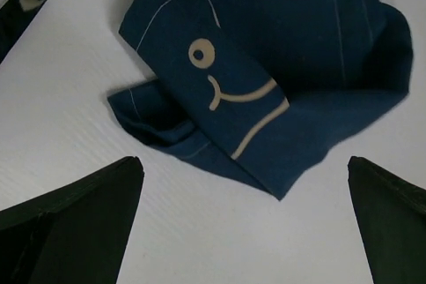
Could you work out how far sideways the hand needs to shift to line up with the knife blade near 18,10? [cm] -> left: 14cm
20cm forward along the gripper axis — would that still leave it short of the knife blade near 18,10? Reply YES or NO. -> NO
